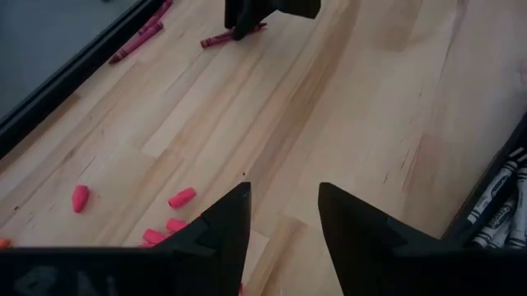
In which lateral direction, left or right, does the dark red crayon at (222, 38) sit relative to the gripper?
Hmm, left.
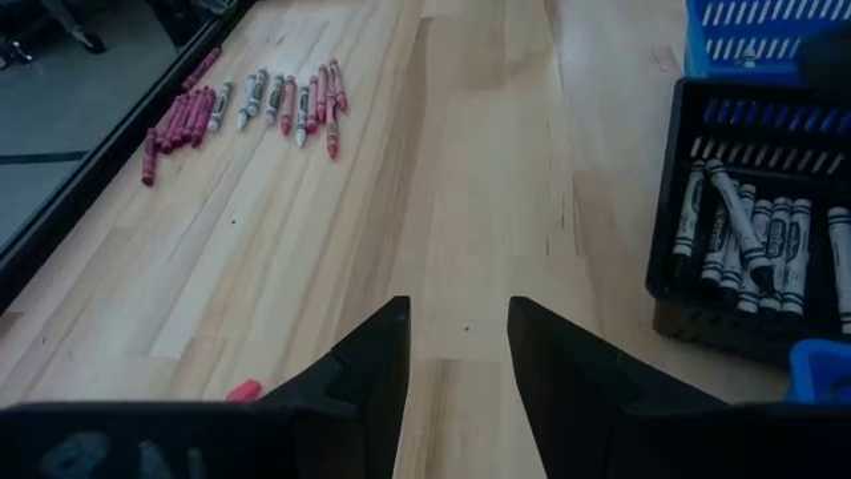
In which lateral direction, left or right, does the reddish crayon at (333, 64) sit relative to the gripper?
Hmm, left.
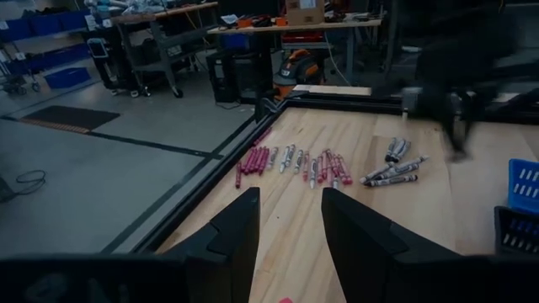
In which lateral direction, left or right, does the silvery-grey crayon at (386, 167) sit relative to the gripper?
Hmm, right.
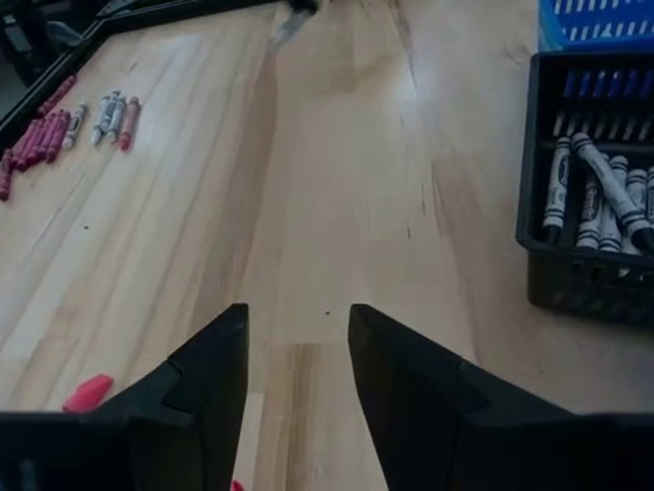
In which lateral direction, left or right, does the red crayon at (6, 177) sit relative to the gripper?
Hmm, left.
